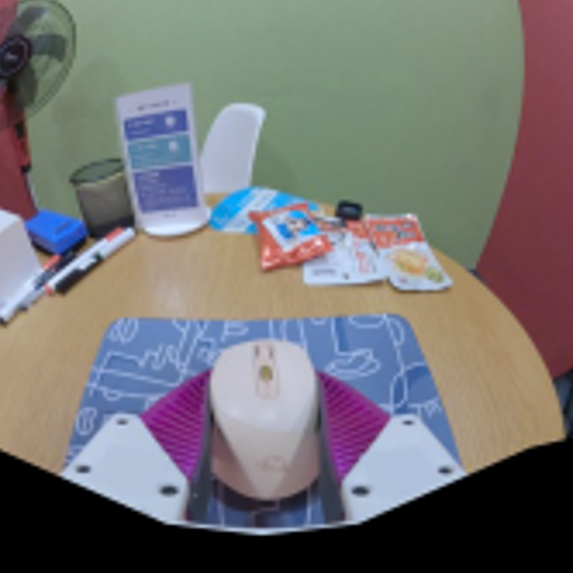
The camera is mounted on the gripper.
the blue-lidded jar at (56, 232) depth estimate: 32.0 cm
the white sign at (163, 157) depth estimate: 33.3 cm
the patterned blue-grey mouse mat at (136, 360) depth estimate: 23.7 cm
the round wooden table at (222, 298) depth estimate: 30.9 cm
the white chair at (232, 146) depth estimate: 75.9 cm
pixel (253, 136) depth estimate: 68.3 cm
